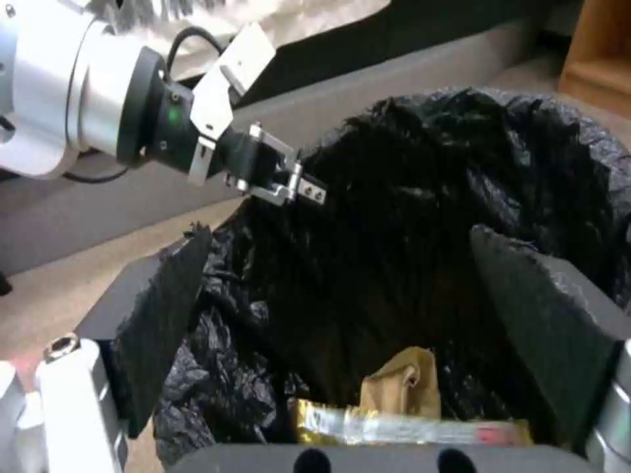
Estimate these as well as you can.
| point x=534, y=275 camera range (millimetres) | 92 |
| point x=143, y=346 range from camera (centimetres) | 8 |
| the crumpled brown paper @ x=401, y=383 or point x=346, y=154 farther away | crumpled brown paper @ x=401, y=383 |
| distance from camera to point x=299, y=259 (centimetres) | 32 |
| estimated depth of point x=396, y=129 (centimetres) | 27 |
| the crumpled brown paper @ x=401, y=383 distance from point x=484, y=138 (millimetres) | 215 |
